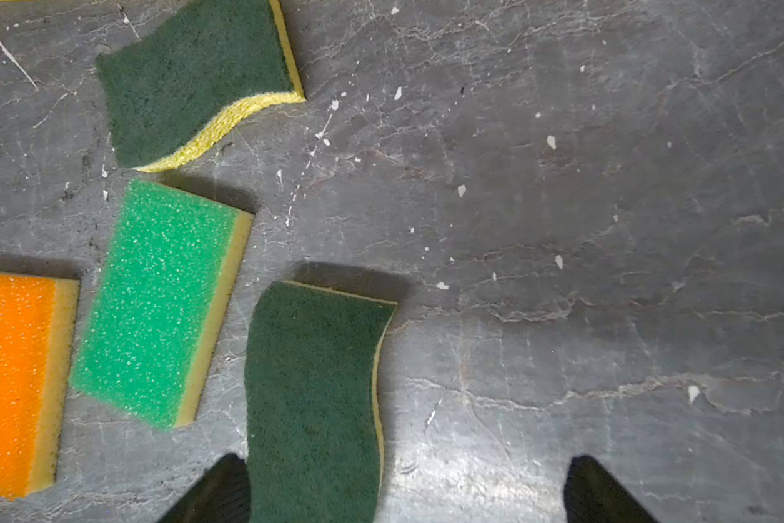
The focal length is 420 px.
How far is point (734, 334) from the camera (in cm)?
19.1
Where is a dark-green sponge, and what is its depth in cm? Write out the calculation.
Position in the image: (316, 333)
Edges: (247, 414), (380, 424)
Size in the image = √((380 − 247)² + (424 − 414)²) = 133 px
Physical size ≈ 6.6 cm
Distance from the camera = focal length × physical size / size in the image = 420 × 6.6 / 133 = 20.8 cm
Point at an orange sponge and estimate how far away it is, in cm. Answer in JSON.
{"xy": [4, 375], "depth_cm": 24.3}
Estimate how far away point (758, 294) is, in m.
0.19
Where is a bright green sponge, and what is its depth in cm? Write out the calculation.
Position in the image: (178, 242)
Edges: (99, 287), (220, 324)
Size in the image = √((220 − 99)² + (324 − 287)²) = 127 px
Physical size ≈ 7.0 cm
Distance from the camera = focal length × physical size / size in the image = 420 × 7.0 / 127 = 23.1 cm
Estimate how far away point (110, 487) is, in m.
0.24
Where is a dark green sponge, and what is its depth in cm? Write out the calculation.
Position in the image: (212, 67)
Edges: (109, 122), (284, 28)
Size in the image = √((284 − 109)² + (122 − 28)²) = 199 px
Physical size ≈ 11.4 cm
Distance from the camera = focal length × physical size / size in the image = 420 × 11.4 / 199 = 24.1 cm
